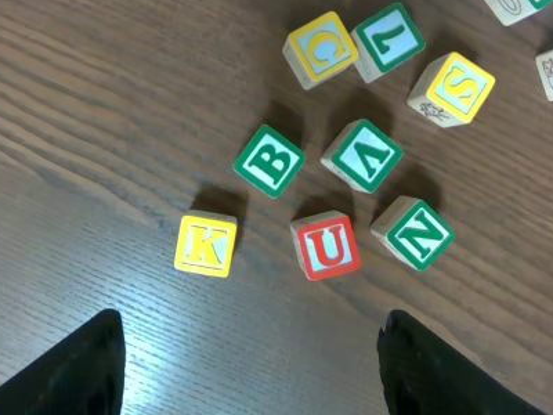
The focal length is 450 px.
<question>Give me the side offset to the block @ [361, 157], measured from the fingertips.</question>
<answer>61 millimeters to the right</answer>
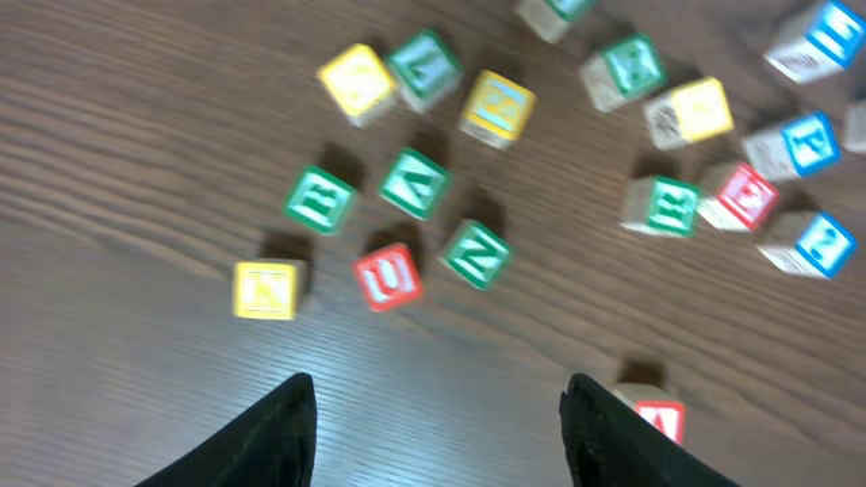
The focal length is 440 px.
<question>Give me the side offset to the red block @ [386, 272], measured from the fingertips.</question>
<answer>27 millimeters to the left</answer>
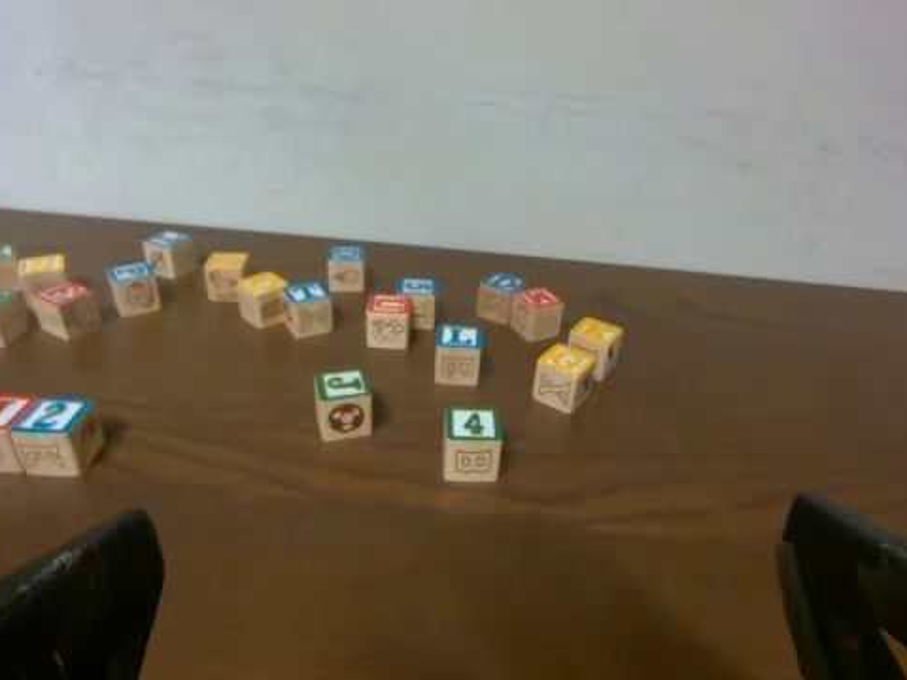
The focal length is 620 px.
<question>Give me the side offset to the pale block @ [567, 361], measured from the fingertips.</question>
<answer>68 millimeters to the right</answer>
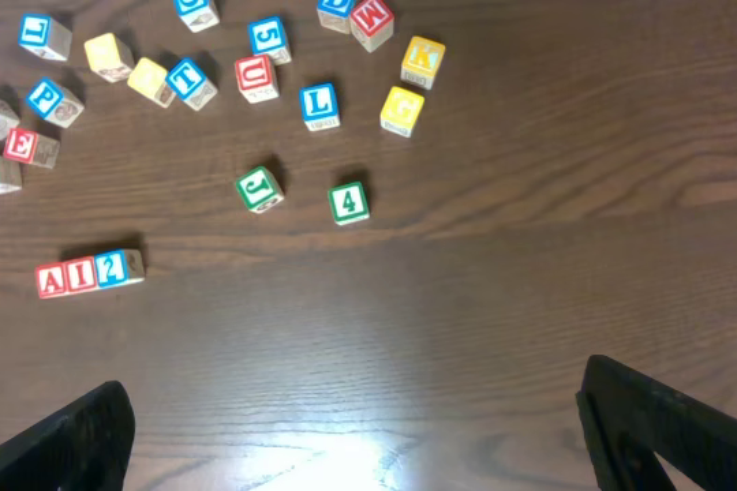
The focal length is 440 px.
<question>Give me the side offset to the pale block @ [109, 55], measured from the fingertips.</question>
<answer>219 millimeters to the left</answer>
